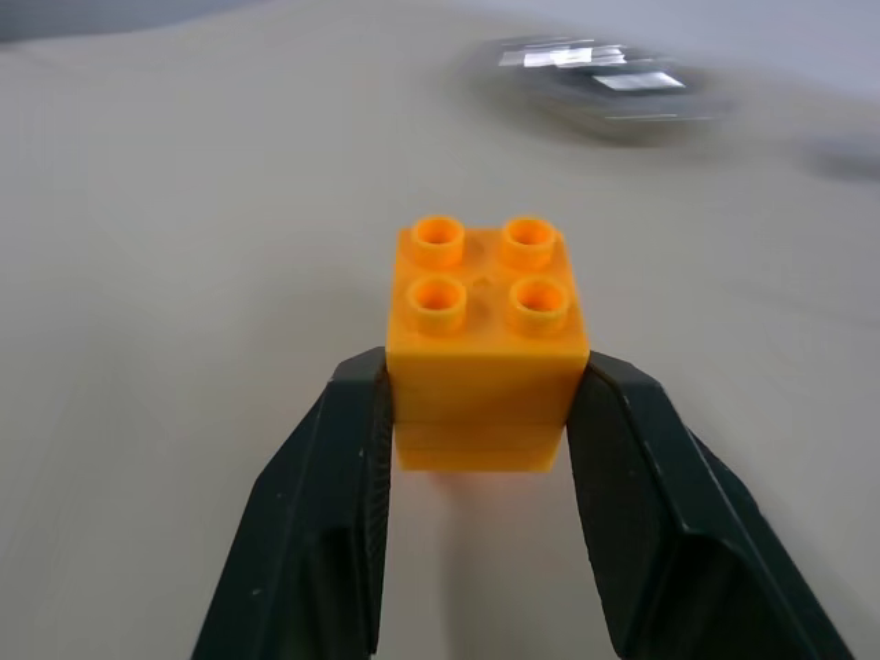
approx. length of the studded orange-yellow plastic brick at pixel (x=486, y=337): 1.9 inches.
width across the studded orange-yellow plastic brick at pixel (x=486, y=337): 1.2 inches.
